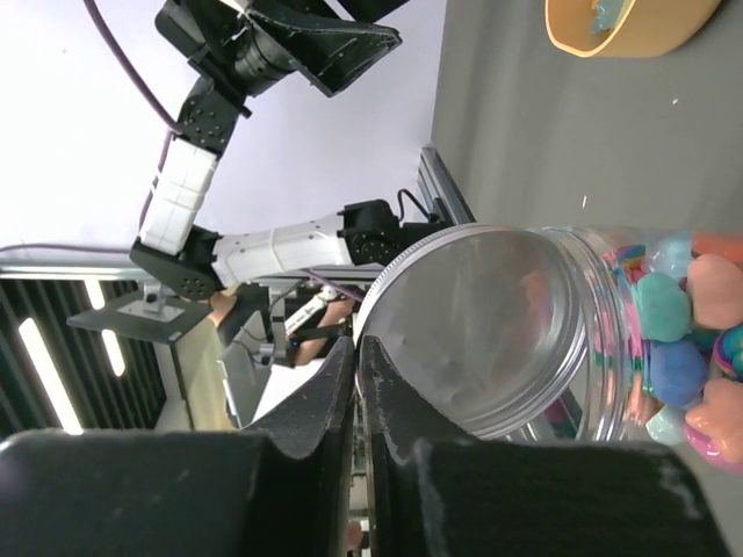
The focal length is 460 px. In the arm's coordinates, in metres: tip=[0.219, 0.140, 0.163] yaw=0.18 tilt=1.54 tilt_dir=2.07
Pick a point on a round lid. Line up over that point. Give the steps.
Round lid: pixel (473, 313)
Spot straight below the gripper: (610, 349)
Error right in the image ~ -0.001 m
Error up in the image ~ 0.012 m
Image right, in the arm's axes = (cos(yaw), sin(yaw)) = (cos(0.18), sin(0.18)) = (0.984, 0.179)
Image up, in the arm's axes = (-sin(yaw), cos(yaw)) = (-0.179, 0.984)
Move = error right * image right + error up * image up = -0.001 * (0.984, 0.179) + 0.012 * (-0.179, 0.984) = (-0.003, 0.012) m
New position = tip + move = (0.219, 0.140) + (-0.003, 0.012) = (0.216, 0.152) m
Distance to move = sqrt((-0.003)**2 + 0.012**2) = 0.012 m
Lined up already (within 0.02 m)? 0.012 < 0.02, so yes
